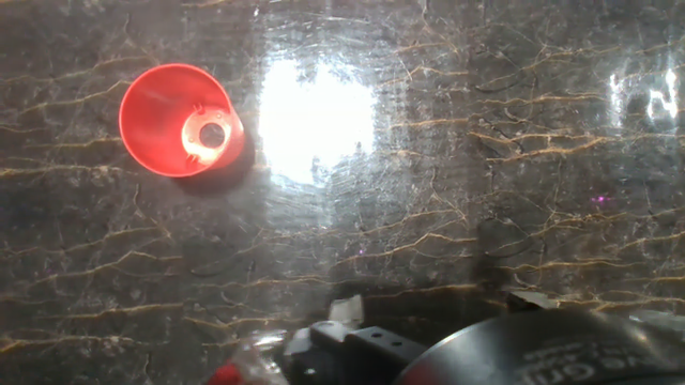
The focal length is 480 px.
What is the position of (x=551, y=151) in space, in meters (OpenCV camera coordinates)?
(0.179, -0.039, 0.430)

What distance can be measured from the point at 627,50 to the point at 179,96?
38.6cm

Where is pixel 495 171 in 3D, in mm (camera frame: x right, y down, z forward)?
(129, -21, 429)

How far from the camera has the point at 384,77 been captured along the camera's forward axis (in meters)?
0.43

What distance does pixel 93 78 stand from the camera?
1.372 feet

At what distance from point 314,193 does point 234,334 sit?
0.14 meters

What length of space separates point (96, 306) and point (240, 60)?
24.6 cm

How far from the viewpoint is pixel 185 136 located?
417mm

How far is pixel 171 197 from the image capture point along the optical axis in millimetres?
421

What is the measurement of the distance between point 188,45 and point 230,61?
0.125 ft

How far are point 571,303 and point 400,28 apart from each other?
28.6 cm

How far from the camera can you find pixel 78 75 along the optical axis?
418 mm

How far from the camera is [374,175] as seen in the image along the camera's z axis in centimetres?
42.6

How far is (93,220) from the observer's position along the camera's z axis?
1.374ft

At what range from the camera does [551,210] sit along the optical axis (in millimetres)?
431

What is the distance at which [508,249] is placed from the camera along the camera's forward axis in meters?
0.43

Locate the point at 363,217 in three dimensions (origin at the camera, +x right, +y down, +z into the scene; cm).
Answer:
(1.2, 1.9, 42.6)

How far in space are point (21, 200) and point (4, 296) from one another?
8.4cm
